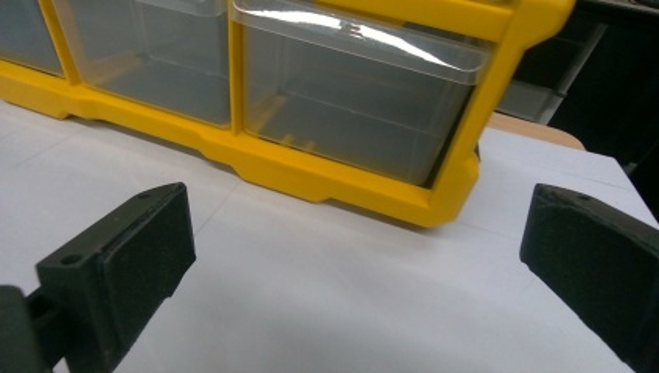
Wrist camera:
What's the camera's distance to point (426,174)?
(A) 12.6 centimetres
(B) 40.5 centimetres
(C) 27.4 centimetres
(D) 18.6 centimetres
D
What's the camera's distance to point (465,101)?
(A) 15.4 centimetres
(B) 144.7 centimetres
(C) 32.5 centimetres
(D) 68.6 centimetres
A
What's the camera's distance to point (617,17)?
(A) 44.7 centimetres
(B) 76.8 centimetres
B
